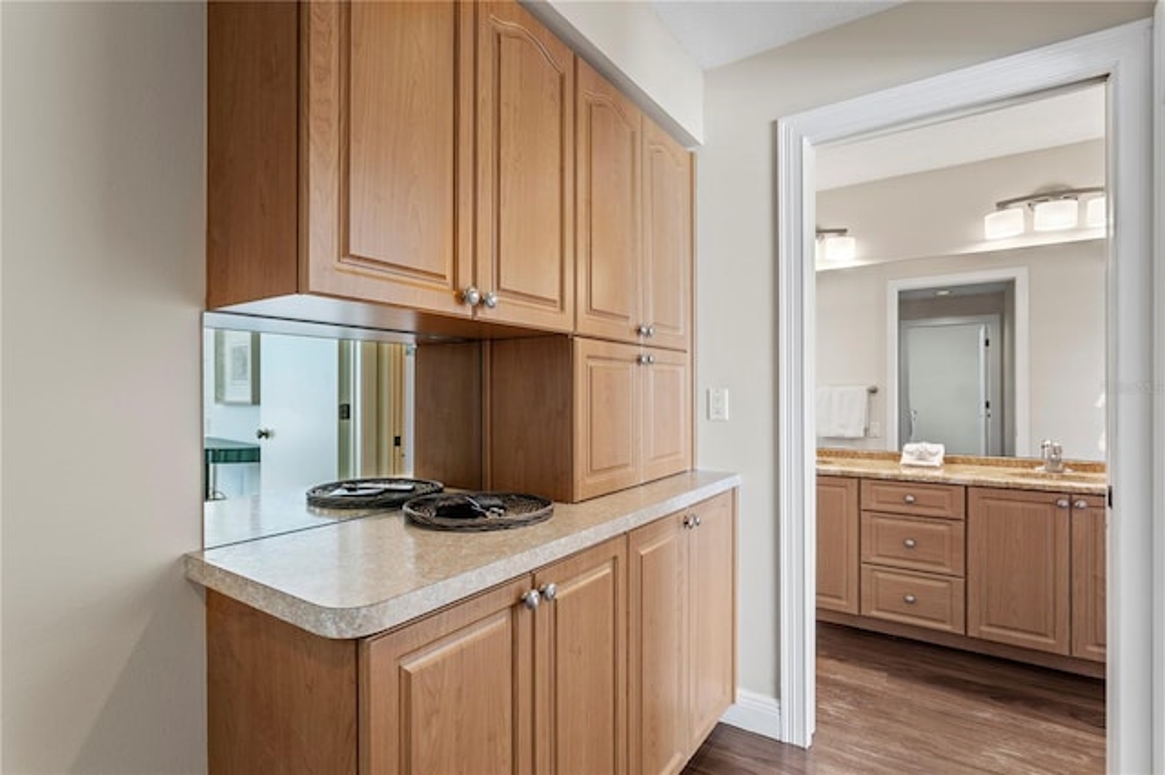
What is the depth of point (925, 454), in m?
3.143
